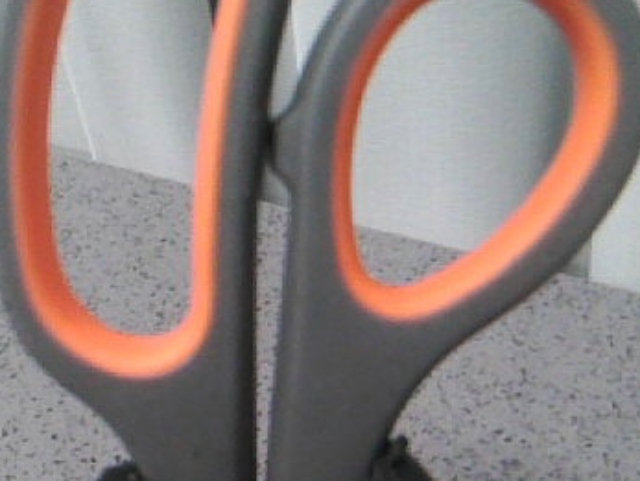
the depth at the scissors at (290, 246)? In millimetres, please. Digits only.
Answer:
95
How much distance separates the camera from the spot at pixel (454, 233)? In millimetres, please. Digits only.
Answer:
371
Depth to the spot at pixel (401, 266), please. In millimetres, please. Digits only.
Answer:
355
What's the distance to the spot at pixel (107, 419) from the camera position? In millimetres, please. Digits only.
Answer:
96
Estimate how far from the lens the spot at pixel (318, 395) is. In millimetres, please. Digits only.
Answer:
98
